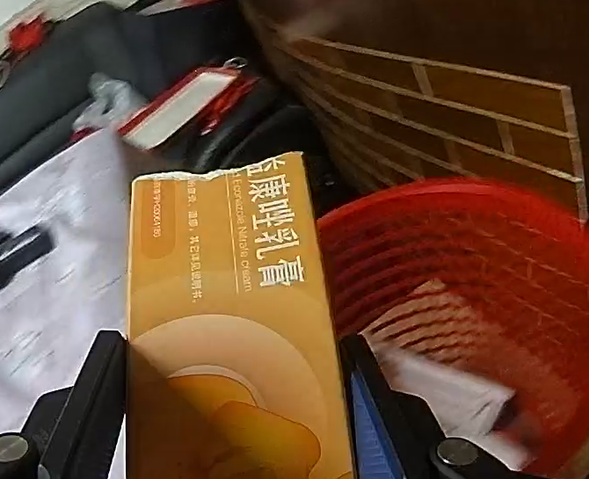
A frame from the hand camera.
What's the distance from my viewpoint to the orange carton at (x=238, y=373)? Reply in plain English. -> 10.4 centimetres.
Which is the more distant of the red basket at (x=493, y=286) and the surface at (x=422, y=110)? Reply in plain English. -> Probably the surface at (x=422, y=110).
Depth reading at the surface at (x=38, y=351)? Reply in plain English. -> Looks like 41.7 centimetres.
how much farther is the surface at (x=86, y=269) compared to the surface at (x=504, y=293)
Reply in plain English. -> Close to 17.5 centimetres.
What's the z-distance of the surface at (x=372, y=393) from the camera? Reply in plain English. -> Roughly 9.4 centimetres from the viewpoint.
